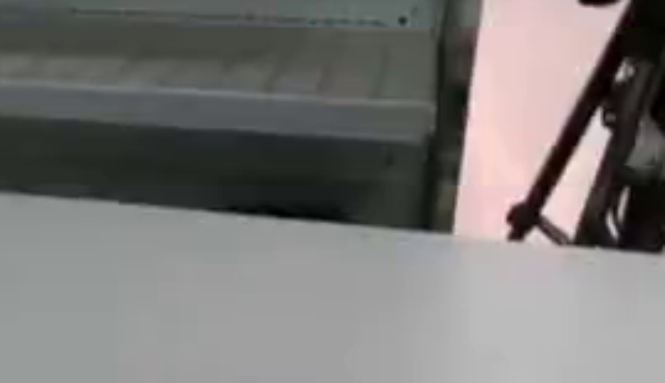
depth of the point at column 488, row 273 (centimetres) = 37.4
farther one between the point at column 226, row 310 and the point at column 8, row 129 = point at column 8, row 129
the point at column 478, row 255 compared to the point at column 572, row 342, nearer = point at column 572, row 342
